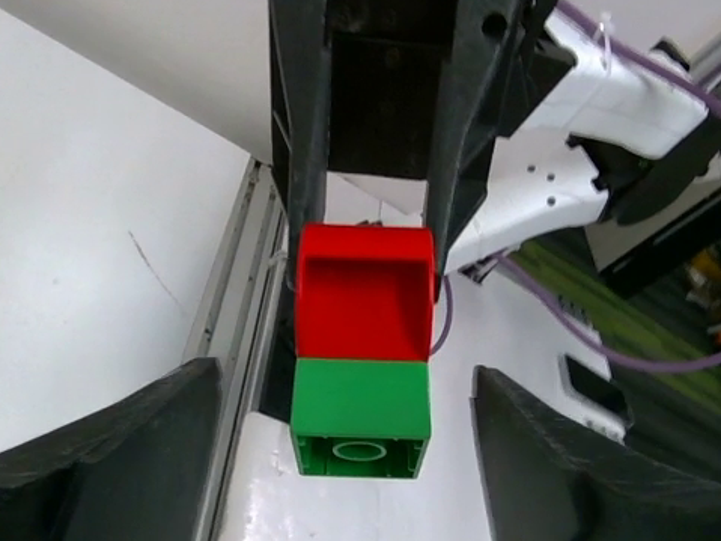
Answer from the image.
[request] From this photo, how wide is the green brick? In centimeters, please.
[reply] 3.1 centimeters
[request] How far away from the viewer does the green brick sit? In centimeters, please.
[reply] 13.3 centimeters
